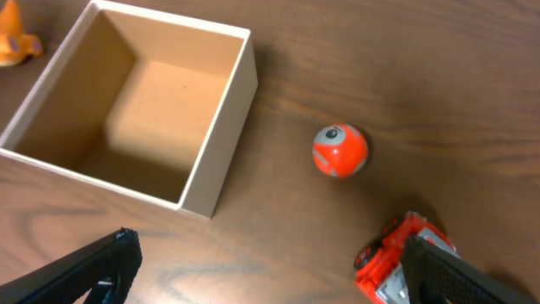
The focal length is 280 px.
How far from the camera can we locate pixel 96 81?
13.05 inches

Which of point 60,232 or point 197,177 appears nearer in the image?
point 197,177

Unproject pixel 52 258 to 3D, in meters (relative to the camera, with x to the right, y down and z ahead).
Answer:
(-0.249, 0.122, 0.314)

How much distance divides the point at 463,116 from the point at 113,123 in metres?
0.45

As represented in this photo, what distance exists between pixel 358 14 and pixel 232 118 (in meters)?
0.26

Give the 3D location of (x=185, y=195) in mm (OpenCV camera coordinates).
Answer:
(-69, 36, 228)

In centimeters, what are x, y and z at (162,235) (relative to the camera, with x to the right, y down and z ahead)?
(-12.2, 9.5, 31.6)

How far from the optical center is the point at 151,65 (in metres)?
0.39

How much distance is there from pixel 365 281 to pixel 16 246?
1.265ft

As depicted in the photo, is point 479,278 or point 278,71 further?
point 278,71

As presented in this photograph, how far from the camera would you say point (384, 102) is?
0.36m

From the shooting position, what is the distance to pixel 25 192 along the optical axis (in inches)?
13.39

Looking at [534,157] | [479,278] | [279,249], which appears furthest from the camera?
[534,157]

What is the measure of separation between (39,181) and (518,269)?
55.6 centimetres

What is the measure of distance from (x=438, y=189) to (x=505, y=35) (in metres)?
0.25

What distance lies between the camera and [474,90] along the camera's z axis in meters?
0.36

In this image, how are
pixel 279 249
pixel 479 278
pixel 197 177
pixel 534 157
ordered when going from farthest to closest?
pixel 534 157, pixel 279 249, pixel 197 177, pixel 479 278

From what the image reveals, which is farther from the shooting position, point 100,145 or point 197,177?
point 100,145

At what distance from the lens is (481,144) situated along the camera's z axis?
1.097ft

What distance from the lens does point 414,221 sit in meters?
0.27

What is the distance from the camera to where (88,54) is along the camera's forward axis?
0.31 m

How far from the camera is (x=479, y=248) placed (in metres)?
0.30

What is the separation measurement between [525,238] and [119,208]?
45.5 centimetres
